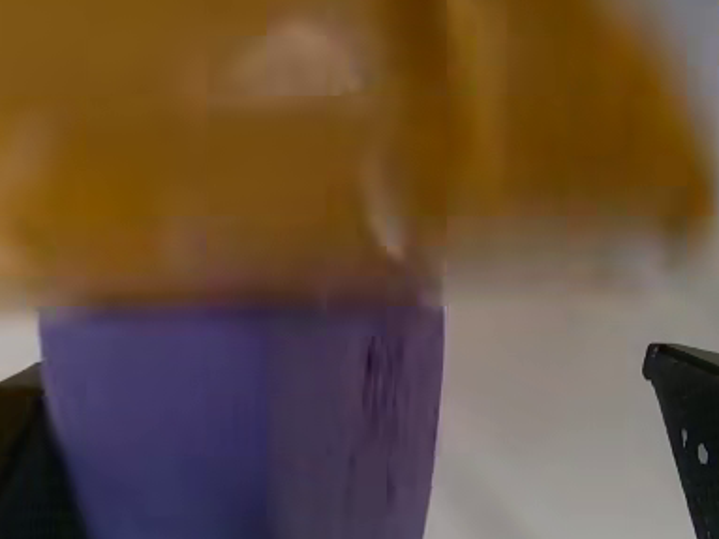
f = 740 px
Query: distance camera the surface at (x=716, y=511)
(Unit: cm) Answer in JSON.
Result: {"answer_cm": 8.6}
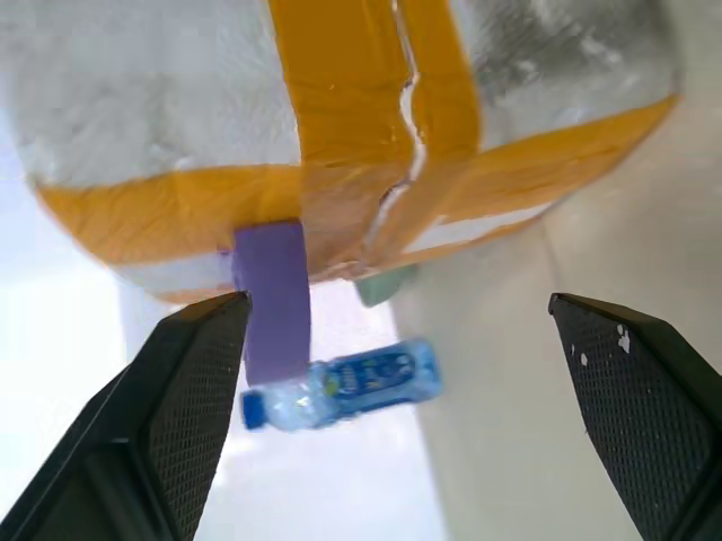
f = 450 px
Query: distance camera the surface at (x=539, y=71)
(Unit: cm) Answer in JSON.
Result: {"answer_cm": 13.5}
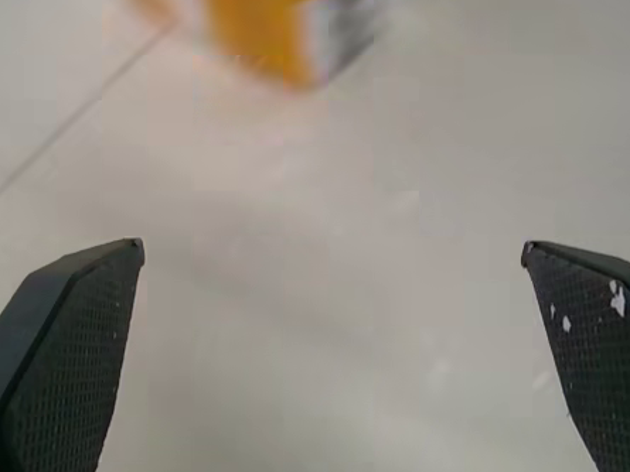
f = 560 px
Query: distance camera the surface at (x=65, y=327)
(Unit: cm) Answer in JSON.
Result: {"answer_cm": 6.9}
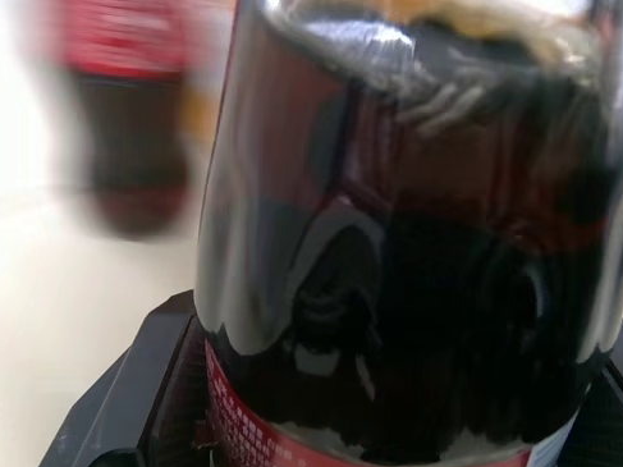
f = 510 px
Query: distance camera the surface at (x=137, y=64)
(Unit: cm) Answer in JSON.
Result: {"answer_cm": 17.0}
